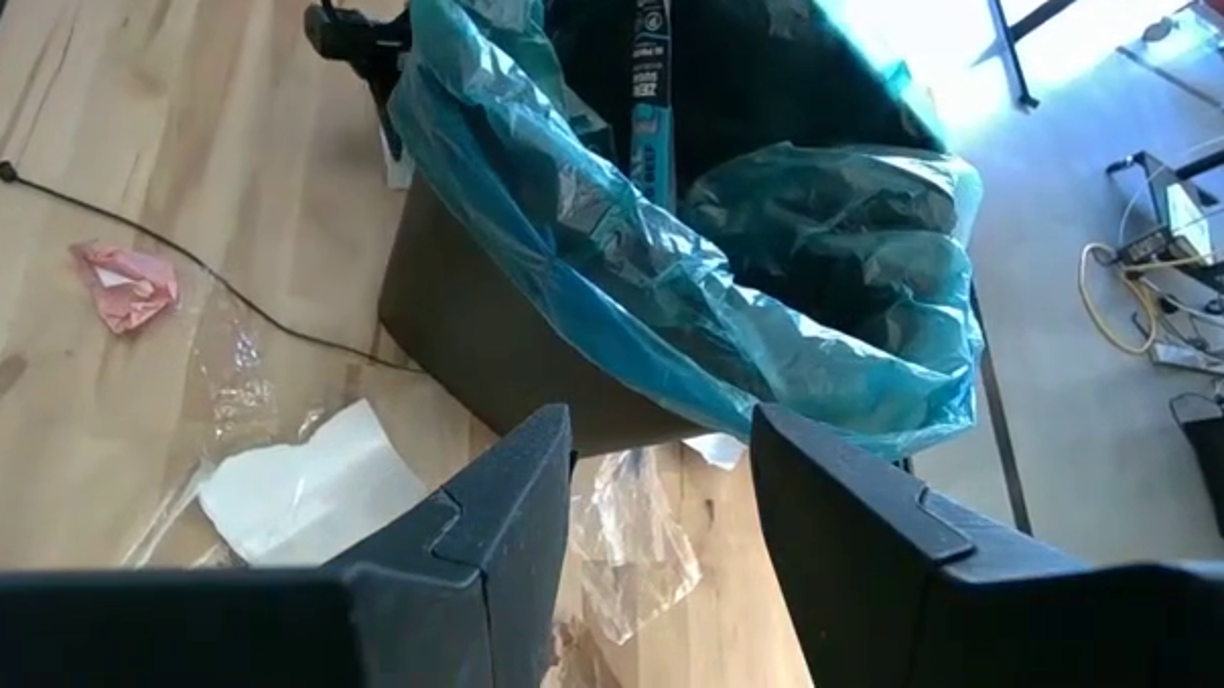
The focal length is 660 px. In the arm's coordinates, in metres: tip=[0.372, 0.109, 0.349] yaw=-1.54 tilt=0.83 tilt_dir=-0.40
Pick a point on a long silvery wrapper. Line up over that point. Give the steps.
Long silvery wrapper: at (648, 59)
Where the gripper would land: (384, 545)
Offset right in the image ≈ 0.052 m
Offset up in the image ≈ 0.185 m
Image right, in the arm's axes = (cos(yaw), sin(yaw)) = (cos(-1.54), sin(-1.54)) = (0.031, -1.000)
Image up, in the arm's axes = (-sin(yaw), cos(yaw)) = (1.000, 0.031)
Move = offset right × image right + offset up × image up = 0.052 × (0.031, -1.000) + 0.185 × (1.000, 0.031) = (0.187, -0.046) m
New position = tip + move = (0.372, 0.109) + (0.187, -0.046) = (0.559, 0.063) m
Length of the move = √(0.187² + (-0.046)²) = 0.193 m
Lined up before moving (within 0.02 m)? 0.193 ≥ 0.02, so no
